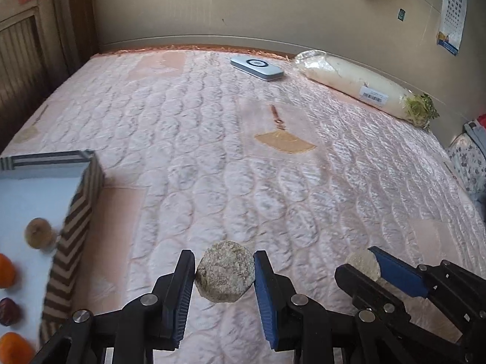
To slide the tray at [35, 188] toward the centre of the photo, which side of it should I push, left or right? left
If a hand at the photo's centre retreats from the tray at [35, 188], does it go left or right? right
